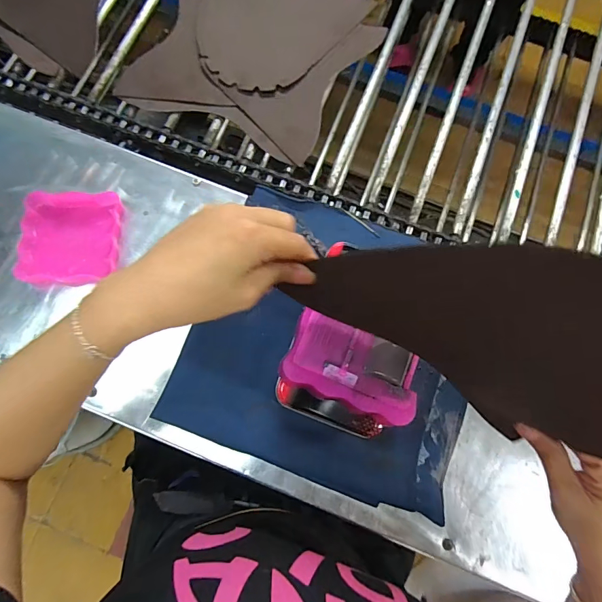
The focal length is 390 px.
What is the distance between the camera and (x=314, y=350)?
12.13 inches

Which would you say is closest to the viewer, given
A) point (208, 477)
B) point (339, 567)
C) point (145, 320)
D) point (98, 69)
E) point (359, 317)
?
point (145, 320)

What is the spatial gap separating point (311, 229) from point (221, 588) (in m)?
0.358

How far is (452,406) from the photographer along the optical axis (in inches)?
17.06

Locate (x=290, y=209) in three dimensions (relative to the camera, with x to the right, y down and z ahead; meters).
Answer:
(-0.014, -0.110, 0.476)

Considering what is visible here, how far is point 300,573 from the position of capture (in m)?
0.236

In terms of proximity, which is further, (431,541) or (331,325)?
(431,541)

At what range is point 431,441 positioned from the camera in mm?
421

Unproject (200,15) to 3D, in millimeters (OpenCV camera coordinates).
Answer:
(-141, -399, 551)

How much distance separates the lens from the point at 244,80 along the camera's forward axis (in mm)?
534

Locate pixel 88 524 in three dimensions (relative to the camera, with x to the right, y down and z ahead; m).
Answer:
(-0.579, 0.608, 1.027)

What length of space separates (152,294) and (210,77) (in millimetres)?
435

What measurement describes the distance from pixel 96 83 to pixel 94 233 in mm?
228

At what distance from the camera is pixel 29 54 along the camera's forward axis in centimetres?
51.9

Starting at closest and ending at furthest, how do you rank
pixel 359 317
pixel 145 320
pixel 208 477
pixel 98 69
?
1. pixel 145 320
2. pixel 359 317
3. pixel 208 477
4. pixel 98 69

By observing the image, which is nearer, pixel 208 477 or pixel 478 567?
pixel 478 567

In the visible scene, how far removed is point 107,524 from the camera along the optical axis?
1.037 metres

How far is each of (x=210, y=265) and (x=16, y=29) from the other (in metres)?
0.580

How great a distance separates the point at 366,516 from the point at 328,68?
1.841 feet

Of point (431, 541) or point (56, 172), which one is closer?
point (431, 541)

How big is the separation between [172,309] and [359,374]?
0.154m

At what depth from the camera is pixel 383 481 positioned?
40.1 cm

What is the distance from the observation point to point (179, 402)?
408 mm
